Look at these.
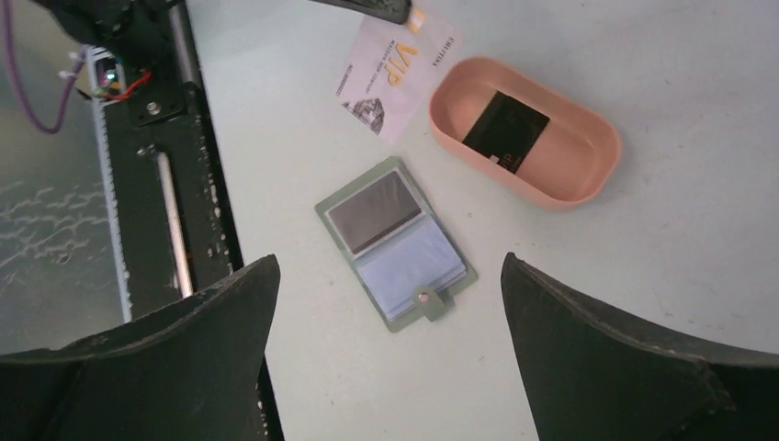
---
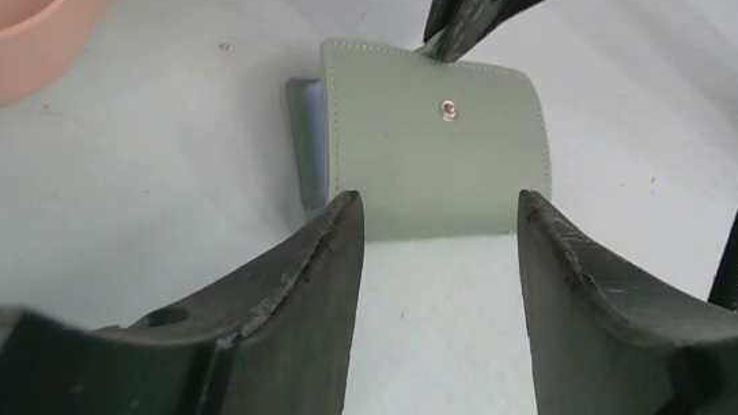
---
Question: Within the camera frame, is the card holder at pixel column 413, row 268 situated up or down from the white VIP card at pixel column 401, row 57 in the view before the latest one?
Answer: down

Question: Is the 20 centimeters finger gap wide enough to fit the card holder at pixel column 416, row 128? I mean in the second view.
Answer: yes

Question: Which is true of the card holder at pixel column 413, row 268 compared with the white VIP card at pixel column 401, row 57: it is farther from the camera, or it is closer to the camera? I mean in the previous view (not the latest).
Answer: farther

